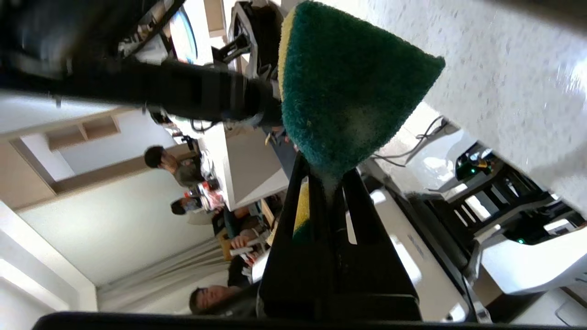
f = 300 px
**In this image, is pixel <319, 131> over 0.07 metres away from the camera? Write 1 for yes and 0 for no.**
1

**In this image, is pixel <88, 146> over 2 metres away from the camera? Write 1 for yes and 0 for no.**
1

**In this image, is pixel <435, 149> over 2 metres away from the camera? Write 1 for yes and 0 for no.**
0

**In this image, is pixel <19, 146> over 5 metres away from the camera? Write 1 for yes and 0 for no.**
0

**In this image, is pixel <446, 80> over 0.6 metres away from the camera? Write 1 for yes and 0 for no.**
0

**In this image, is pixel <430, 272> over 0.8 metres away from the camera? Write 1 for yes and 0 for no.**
0

